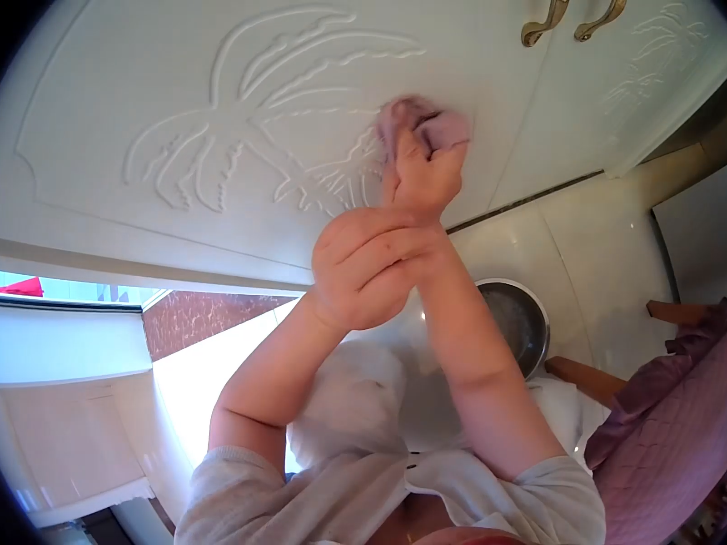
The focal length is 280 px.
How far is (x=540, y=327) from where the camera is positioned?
0.547 metres

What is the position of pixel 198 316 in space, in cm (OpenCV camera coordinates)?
(-60.9, 15.6, 89.2)

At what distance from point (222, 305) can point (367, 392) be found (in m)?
0.685

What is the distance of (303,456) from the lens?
1.116ft

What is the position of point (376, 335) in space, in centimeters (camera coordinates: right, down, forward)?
(2.7, 13.2, 57.7)

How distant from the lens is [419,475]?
0.234 metres

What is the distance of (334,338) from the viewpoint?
25.9cm

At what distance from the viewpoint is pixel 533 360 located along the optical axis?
0.509 metres

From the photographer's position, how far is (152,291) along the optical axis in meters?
1.015

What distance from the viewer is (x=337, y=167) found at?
24.3 cm

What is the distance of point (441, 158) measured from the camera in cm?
20.1

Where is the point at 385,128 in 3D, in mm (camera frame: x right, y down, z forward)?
(15, -106, 186)

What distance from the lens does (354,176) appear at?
27.0cm

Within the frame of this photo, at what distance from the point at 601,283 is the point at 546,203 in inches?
10.67

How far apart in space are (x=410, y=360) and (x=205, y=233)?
1.822 ft
